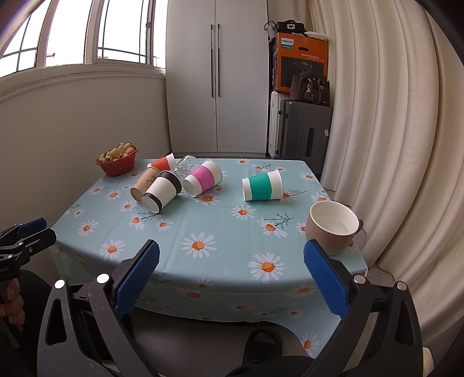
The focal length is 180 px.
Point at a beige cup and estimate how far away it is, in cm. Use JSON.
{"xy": [332, 224], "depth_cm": 31.4}
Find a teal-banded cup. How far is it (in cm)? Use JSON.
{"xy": [263, 186], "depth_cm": 40.4}
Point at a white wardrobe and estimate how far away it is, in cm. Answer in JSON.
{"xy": [216, 41], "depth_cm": 119.8}
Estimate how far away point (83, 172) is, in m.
0.694
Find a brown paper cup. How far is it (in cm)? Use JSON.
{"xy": [139, 189], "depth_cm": 40.5}
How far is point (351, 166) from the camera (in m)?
0.935
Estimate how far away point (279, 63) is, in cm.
108.2
